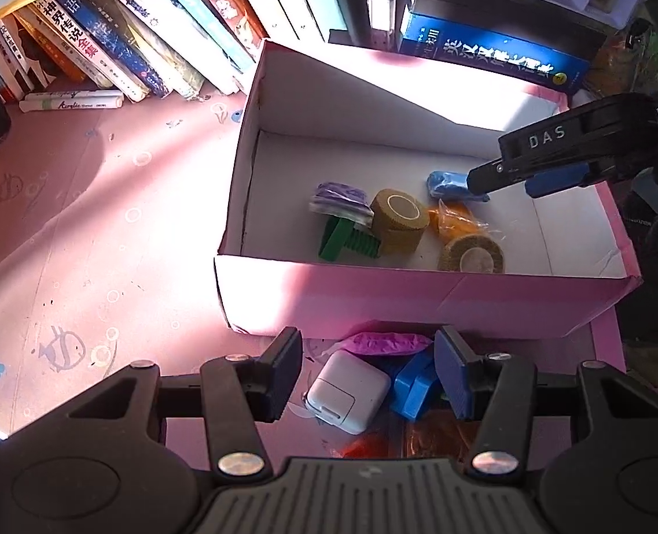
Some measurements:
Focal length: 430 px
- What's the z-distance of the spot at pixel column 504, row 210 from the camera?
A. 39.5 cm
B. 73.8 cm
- A
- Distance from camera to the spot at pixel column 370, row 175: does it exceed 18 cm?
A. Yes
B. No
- A
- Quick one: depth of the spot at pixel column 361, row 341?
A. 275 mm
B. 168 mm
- A
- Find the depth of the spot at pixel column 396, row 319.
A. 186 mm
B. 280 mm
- B
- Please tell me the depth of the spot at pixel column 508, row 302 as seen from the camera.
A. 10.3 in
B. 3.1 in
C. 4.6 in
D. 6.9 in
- A
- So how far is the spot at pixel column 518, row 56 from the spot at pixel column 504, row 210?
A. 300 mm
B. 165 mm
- B
